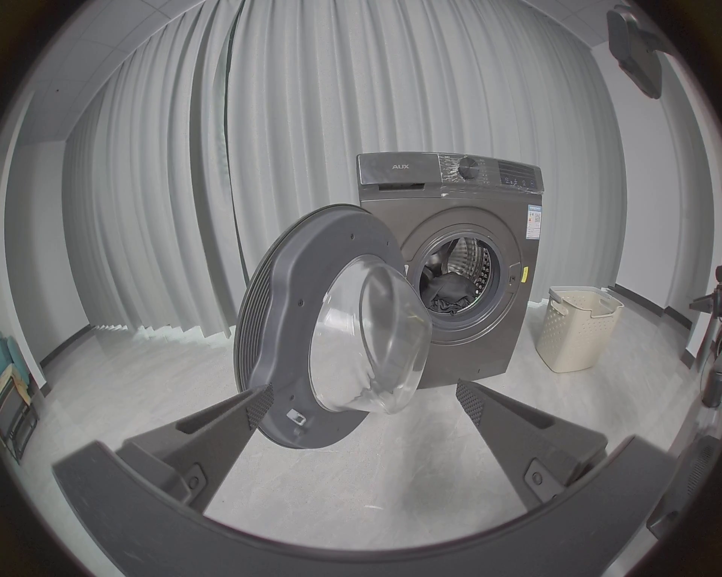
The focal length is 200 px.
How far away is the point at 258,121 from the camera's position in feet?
2.579

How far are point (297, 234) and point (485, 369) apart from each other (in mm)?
863

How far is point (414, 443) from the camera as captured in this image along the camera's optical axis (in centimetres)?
52.9

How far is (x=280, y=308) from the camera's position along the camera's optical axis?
7.90 inches

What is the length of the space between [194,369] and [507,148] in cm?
231.2

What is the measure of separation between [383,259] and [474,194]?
0.344 meters

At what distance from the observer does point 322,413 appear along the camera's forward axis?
26.8 cm

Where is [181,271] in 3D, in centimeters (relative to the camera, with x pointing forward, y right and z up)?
(90.8, -106.2, 10.2)

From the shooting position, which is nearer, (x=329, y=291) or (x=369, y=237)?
(x=329, y=291)

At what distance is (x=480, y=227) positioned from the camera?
1.652ft

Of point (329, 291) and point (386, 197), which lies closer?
point (329, 291)

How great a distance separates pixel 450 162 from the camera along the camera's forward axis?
43.5cm

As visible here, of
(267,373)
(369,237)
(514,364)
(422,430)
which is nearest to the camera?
(267,373)

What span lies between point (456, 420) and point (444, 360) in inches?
9.01

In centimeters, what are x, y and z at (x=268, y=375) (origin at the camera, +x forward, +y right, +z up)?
(19.0, -9.9, -9.5)

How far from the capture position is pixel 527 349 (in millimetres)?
828

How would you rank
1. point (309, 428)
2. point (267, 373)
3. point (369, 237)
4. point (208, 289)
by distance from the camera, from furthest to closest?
point (208, 289)
point (369, 237)
point (309, 428)
point (267, 373)

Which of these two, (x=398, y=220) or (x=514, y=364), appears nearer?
(x=398, y=220)

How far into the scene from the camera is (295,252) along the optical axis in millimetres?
209

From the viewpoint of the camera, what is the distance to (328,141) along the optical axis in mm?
884

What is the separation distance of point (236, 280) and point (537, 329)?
1.947 meters

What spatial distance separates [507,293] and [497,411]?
68.5 cm

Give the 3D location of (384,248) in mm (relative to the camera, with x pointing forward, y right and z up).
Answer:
(379, 47, 78)
